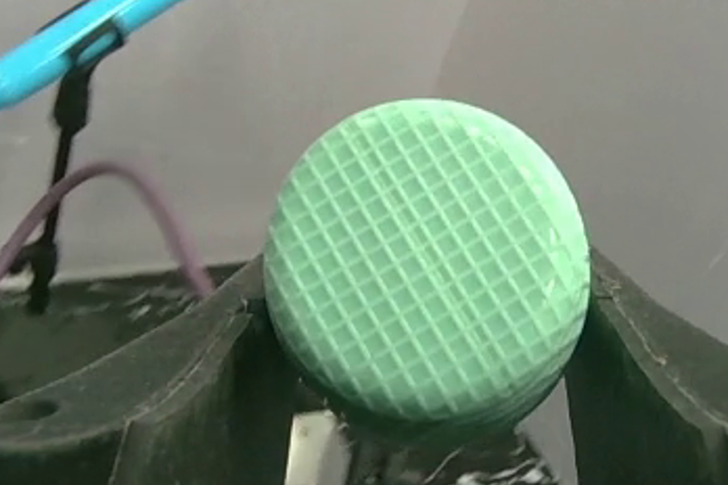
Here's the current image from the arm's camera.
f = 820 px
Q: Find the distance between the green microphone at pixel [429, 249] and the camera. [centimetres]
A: 10.4 centimetres
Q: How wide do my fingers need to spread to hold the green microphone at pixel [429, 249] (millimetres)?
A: 42 millimetres
